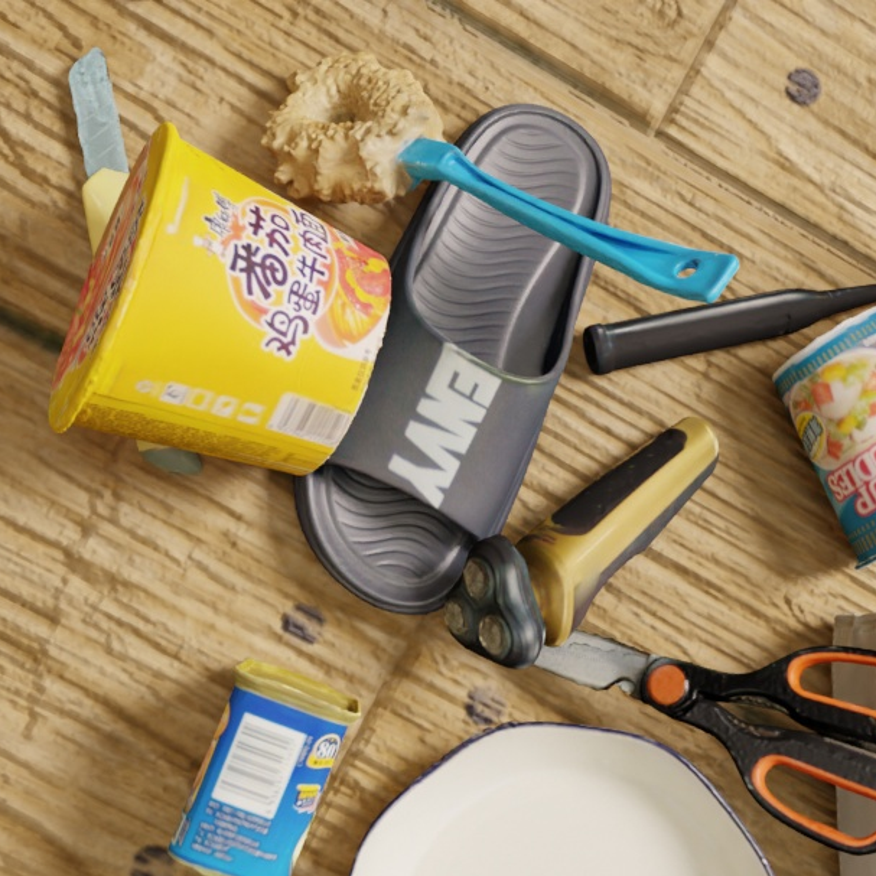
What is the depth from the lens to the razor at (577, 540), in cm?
63.9
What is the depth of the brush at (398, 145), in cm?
60.4
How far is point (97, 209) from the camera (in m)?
0.62
